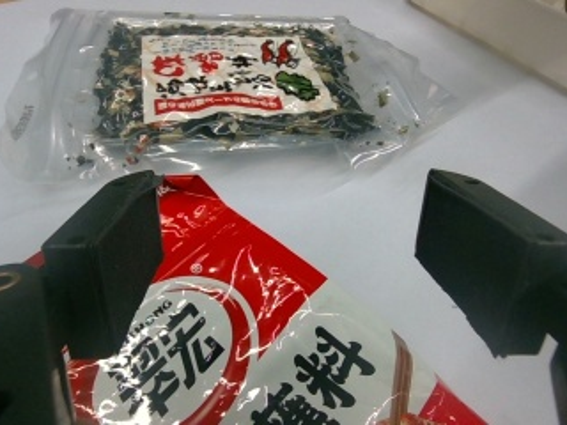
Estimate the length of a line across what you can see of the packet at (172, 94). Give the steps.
Actual span ≈ 27.5 cm
Opposite edges: (11, 94), (449, 94)
Span in the image = 449 - 11 = 438 px
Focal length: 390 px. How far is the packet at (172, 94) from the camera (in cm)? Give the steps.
Depth = focal length * actual span / span in the image = 390 * 27.5 / 438 = 24.5 cm
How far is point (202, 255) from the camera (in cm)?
17.9
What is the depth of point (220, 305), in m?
0.164
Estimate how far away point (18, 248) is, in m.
0.176
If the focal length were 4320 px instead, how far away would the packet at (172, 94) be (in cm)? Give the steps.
Depth = focal length * actual span / span in the image = 4320 * 27.5 / 438 = 271.2 cm
